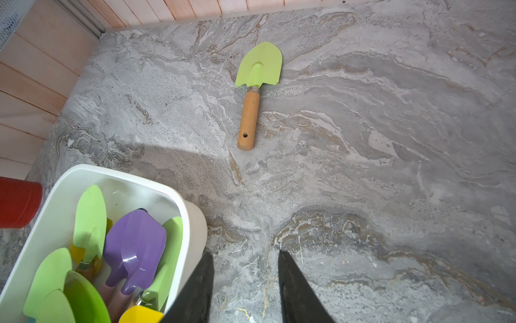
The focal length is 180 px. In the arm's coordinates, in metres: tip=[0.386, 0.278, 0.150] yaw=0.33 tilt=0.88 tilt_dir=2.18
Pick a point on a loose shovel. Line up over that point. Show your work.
Loose shovel: pixel (253, 92)
Going straight down, the gripper lands at: (283, 247)
Gap right in the image ≈ -0.028 m
Gap up in the image ≈ 0.190 m
Image right, in the arm's axes = (cos(yaw), sin(yaw)) = (cos(0.33), sin(0.33)) = (0.946, 0.324)
Image up, in the arm's axes = (-sin(yaw), cos(yaw)) = (-0.324, 0.946)
Move = gap right * image right + gap up * image up = -0.028 * (0.946, 0.324) + 0.190 * (-0.324, 0.946) = (-0.088, 0.171) m
Goal = tip + move = (0.386, 0.278) + (-0.088, 0.171) = (0.298, 0.449) m
Distance to move = sqrt((-0.088)^2 + 0.171^2) = 0.192 m
Lined up before moving (within 0.02 m)? 0.192 >= 0.02, so no
